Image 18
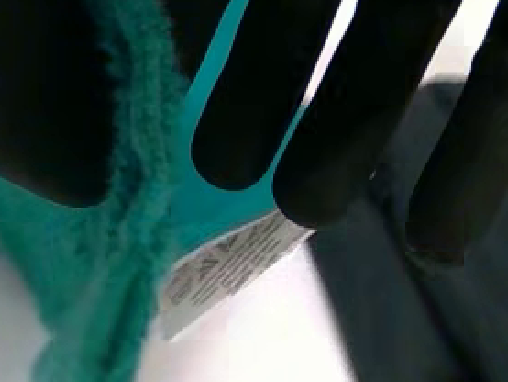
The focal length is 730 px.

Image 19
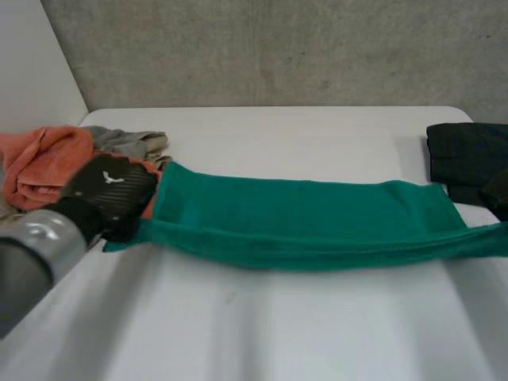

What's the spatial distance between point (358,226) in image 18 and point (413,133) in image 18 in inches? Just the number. 2.3
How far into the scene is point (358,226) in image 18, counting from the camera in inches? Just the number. 14.2
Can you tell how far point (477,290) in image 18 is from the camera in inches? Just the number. 13.6
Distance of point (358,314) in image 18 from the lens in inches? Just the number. 13.8
